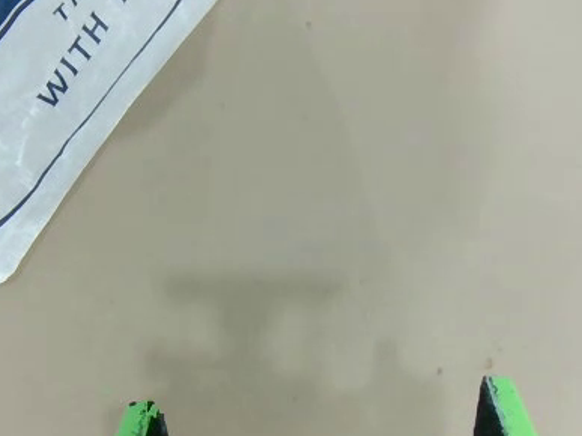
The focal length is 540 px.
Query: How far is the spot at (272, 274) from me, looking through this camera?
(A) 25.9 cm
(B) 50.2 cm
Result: (A)
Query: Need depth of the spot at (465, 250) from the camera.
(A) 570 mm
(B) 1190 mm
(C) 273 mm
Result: (C)
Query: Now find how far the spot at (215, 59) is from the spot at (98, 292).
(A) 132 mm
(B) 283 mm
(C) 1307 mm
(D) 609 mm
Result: (A)
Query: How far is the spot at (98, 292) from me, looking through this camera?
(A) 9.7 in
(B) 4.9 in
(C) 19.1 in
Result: (A)
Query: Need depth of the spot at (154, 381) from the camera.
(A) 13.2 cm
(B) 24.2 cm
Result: (B)
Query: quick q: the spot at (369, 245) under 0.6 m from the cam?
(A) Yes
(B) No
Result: (A)
